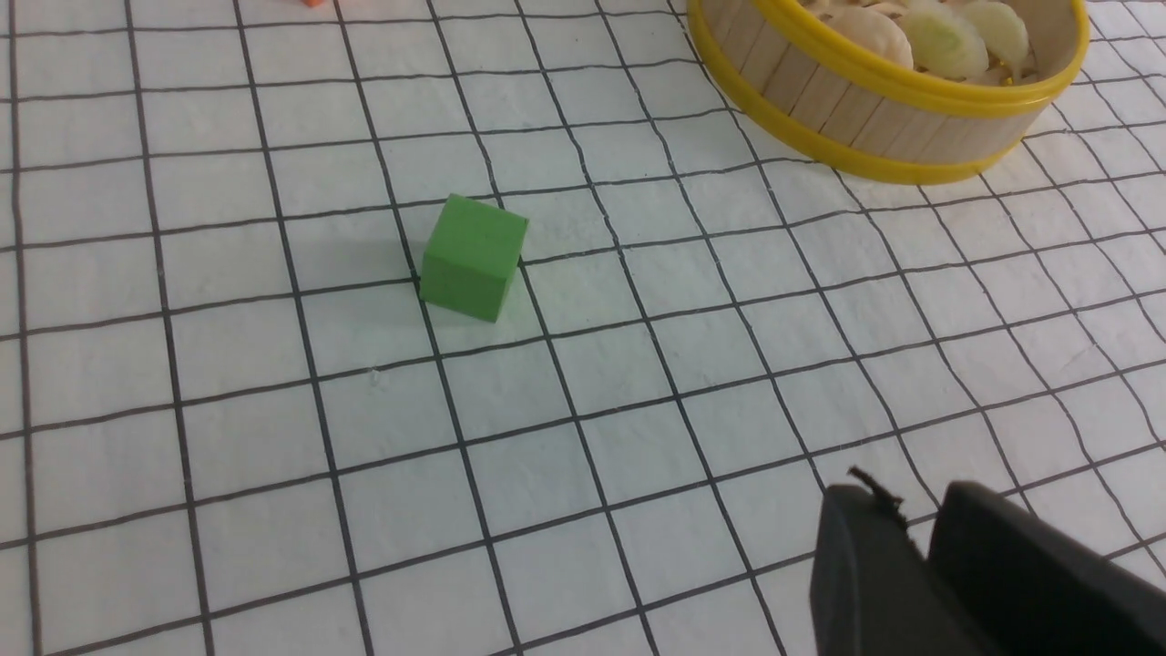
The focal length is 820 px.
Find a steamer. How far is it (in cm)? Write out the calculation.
Position in the image: (874, 117)
Edge pixels: (726, 92), (1063, 92)
Apparent span = 1063 - 726 = 337 px
Real span ≈ 17.7 cm
Depth = focal length × real span / apparent span = 820 × 17.7 / 337 = 43.1 cm
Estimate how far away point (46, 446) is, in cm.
29.3
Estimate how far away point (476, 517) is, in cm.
31.6
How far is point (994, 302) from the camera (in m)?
0.454
